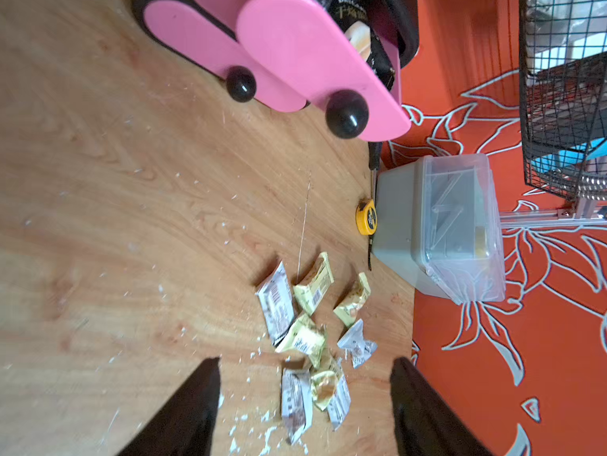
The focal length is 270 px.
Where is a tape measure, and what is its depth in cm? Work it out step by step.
Pixel: (365, 211)
Endpoints: (363, 201), (369, 235)
Apparent size = sqrt((369 - 363)^2 + (235 - 201)^2) = 35 px
Real size ≈ 6.3 cm
Depth = focal length * real size / apparent size = 270 * 6.3 / 35 = 48.6 cm
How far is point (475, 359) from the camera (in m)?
0.68
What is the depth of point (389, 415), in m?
0.58
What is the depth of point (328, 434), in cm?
39.7
